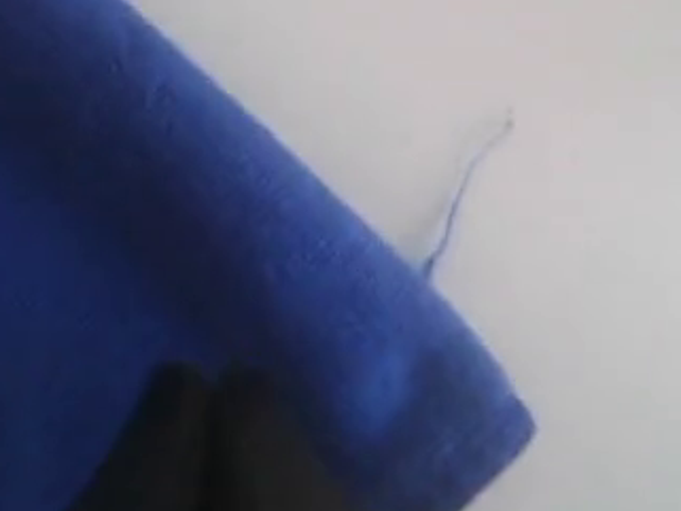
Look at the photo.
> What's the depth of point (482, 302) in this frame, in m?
Approximately 0.165 m.
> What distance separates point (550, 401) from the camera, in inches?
Approximately 6.6 in.
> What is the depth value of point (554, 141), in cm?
Approximately 16.9 cm.
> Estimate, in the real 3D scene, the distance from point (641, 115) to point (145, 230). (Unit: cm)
Approximately 8.3 cm.
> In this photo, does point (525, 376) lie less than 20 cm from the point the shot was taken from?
Yep.
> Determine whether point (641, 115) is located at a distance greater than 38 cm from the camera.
Nope.
